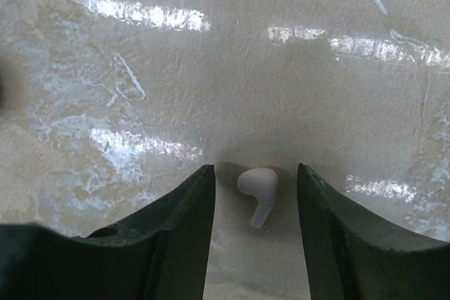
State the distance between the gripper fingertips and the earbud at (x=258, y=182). 5 mm, roughly.
